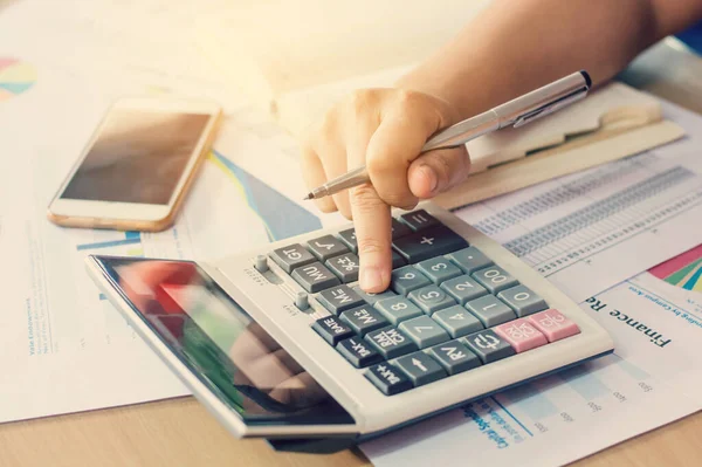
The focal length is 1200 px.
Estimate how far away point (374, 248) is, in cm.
44.8
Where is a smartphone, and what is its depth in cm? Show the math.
Pixel: (137, 165)
Edge pixels: (61, 225), (212, 102)
Size in pixels = sqrt((212 - 61)^2 + (225 - 102)^2) = 195 px
True size: about 8.7 cm
Depth = focal length * true size / size in pixels = 1200 * 8.7 / 195 = 53.5 cm
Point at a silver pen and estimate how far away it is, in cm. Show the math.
Pixel: (484, 123)
Edge pixels: (304, 198), (590, 81)
Size in pixels = sqrt((590 - 304)^2 + (198 - 81)^2) = 309 px
True size: about 12.2 cm
Depth = focal length * true size / size in pixels = 1200 * 12.2 / 309 = 47.4 cm
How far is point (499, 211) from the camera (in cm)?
51.8
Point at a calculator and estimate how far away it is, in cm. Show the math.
Pixel: (344, 334)
Edge pixels: (138, 329), (601, 329)
Size in pixels = 601 - 138 = 463 px
True size: about 16.1 cm
Depth = focal length * true size / size in pixels = 1200 * 16.1 / 463 = 41.7 cm
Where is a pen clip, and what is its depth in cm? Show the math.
Pixel: (551, 107)
Edge pixels: (513, 125), (587, 89)
Size in pixels = sqrt((587 - 513)^2 + (125 - 89)^2) = 82 px
True size: about 3.4 cm
Depth = focal length * true size / size in pixels = 1200 * 3.4 / 82 = 49.8 cm
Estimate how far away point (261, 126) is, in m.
0.588
